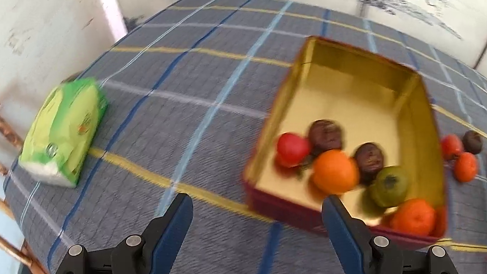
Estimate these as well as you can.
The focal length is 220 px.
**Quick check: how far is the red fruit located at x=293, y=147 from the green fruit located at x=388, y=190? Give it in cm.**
9

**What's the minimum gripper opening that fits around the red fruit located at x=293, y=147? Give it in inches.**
1

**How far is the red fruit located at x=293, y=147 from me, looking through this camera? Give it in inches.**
7

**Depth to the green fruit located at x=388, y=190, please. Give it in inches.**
6

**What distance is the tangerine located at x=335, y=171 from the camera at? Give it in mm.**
169

